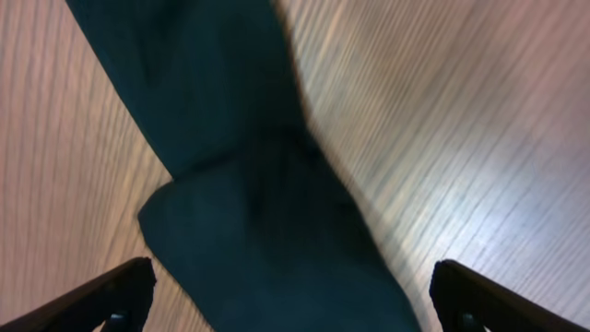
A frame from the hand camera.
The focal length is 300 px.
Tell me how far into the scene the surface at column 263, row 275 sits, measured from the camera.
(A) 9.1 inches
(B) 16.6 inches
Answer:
(A)
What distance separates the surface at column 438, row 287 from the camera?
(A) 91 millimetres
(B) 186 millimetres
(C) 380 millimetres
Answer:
(A)
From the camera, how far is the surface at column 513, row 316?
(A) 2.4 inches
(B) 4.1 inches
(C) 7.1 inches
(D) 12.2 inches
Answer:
(A)
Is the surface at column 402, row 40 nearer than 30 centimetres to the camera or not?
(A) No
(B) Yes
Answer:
(B)
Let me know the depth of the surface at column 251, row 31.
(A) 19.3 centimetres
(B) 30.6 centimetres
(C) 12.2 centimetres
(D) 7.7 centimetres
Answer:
(A)
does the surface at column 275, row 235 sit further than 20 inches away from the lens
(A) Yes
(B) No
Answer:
(B)
